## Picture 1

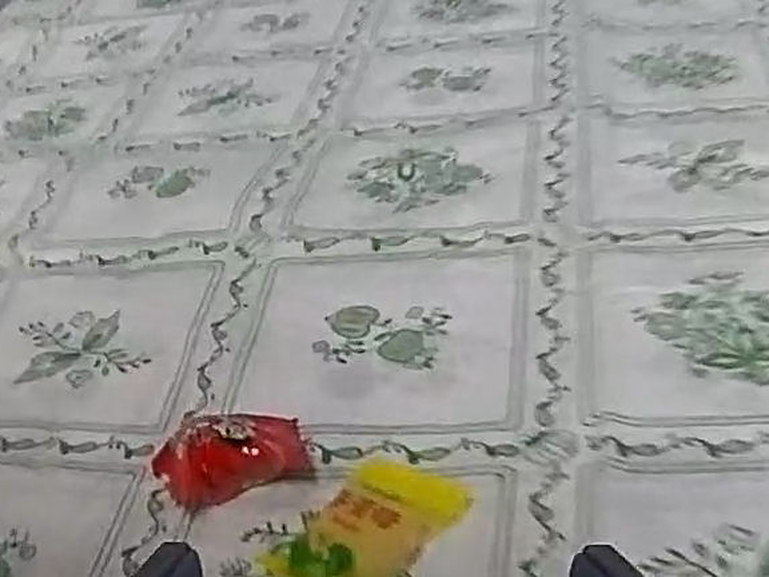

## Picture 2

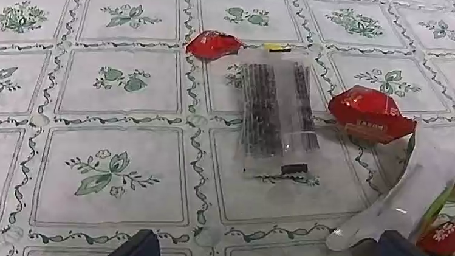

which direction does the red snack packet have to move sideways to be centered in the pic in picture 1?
right

